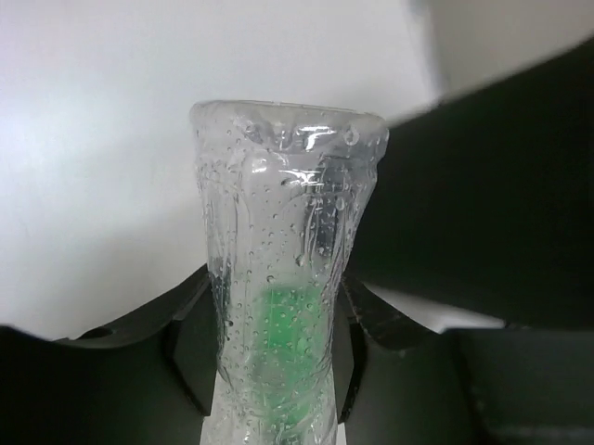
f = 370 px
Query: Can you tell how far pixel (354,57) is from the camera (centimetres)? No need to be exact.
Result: 42 centimetres
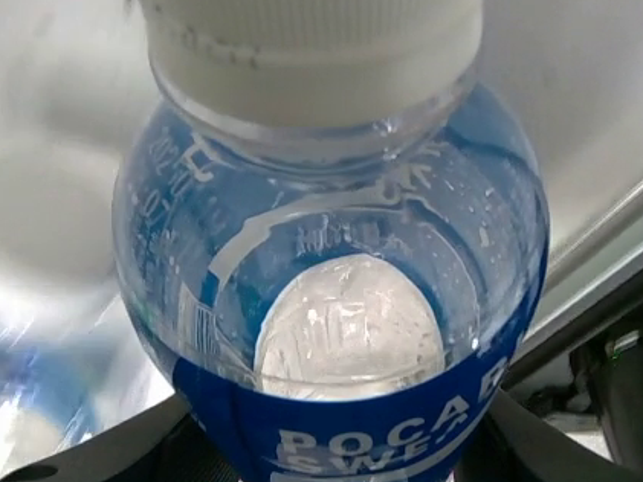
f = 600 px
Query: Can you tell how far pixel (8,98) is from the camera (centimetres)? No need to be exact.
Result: 14 centimetres
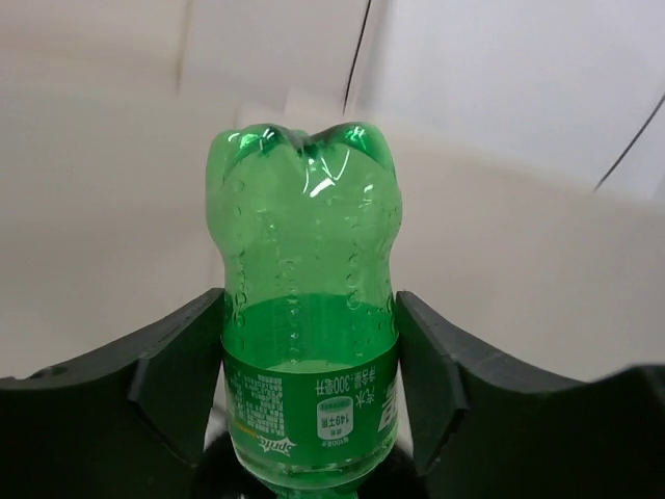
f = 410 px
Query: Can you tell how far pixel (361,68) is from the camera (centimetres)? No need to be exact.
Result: 59 centimetres
